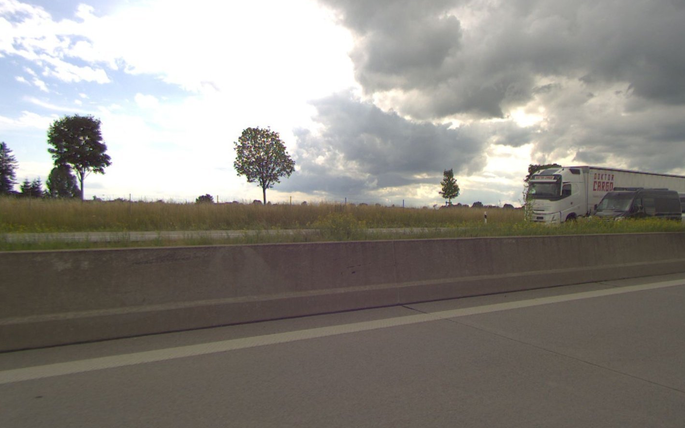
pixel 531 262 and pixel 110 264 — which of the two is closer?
pixel 110 264

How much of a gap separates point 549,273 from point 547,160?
57445mm

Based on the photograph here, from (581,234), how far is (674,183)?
34520mm

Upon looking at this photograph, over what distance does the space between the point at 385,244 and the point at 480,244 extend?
2.07 metres

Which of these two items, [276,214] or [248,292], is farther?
[276,214]

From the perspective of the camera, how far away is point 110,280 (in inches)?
197

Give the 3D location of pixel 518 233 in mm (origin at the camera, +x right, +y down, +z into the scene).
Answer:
(3179, 345, 8930)

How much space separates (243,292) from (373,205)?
102ft

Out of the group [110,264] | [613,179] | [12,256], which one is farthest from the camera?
[613,179]

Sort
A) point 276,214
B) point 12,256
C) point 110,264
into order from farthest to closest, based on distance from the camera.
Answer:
1. point 276,214
2. point 110,264
3. point 12,256

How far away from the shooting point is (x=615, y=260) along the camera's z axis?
10.6m

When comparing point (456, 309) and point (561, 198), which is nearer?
point (456, 309)

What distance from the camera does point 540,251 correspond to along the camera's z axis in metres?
9.19

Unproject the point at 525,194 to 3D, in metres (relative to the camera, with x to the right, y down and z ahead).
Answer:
(4.10, -0.43, 11.05)

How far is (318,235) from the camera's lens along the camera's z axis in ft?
23.4

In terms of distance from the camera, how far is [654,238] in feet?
38.4

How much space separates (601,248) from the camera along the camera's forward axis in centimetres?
1034

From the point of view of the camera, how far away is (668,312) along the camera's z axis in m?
6.91

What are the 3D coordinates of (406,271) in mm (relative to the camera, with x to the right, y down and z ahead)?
(946, 831, 7265)

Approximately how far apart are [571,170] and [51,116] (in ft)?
114

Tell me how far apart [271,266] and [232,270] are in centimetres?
51

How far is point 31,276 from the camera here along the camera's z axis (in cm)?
458

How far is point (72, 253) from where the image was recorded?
479 centimetres
